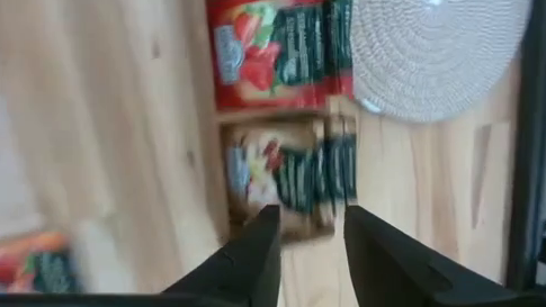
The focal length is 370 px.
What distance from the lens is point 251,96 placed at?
21.6cm

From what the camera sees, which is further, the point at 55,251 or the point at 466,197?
the point at 466,197

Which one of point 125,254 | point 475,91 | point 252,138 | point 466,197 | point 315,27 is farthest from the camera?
point 466,197

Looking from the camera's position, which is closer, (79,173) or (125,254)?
(79,173)

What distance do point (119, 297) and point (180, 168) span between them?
229 millimetres

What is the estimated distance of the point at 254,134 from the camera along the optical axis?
21.7 cm

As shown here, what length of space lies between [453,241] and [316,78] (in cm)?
24.7

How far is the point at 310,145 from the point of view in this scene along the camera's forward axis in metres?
0.205

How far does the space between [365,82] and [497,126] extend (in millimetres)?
153

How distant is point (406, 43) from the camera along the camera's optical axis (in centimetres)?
27.8

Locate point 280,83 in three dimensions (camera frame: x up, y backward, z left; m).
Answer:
(0.040, -0.209, -0.005)

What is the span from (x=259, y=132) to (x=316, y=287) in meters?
0.171

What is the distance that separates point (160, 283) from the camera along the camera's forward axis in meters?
0.275

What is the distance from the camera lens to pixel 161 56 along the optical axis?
9.39 inches

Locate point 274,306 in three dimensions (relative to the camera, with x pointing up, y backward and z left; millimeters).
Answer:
(-36, -87, 0)

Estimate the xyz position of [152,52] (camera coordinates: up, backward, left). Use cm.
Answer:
(6.5, -23.6, 7.8)

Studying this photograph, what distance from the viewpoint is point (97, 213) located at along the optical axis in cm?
25.0

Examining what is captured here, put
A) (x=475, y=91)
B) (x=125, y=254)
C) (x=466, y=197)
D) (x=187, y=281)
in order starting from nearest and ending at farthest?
(x=187, y=281) < (x=125, y=254) < (x=475, y=91) < (x=466, y=197)

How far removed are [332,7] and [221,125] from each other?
3.71 inches

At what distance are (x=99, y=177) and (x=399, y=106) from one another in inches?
8.89

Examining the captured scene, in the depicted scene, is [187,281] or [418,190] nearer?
[187,281]

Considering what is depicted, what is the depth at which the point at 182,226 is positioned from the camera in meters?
0.269

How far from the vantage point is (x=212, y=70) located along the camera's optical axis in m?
0.203
